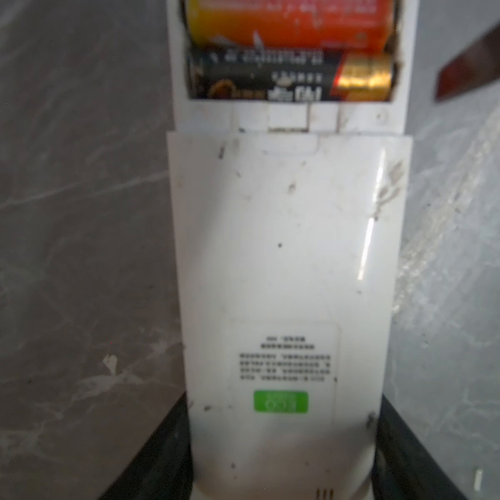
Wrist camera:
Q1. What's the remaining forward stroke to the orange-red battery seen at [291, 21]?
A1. Approximately 1.2 centimetres

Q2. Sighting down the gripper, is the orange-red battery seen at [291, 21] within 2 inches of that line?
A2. No

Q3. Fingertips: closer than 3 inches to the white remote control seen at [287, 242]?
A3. Yes

